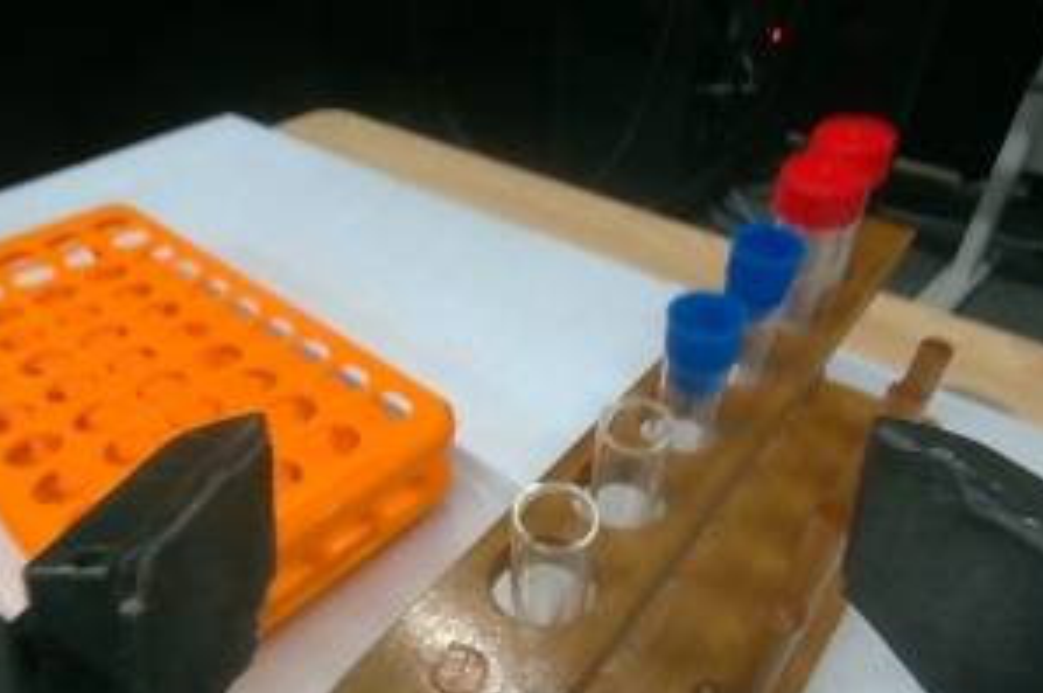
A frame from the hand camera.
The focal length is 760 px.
**Let's figure out how wide the red cap located at [817, 183] is. Roughly is fine.**
0.02 m.

**Need the closer of the orange rack and the blue cap located at [768, 253] to the camera.**
The blue cap.

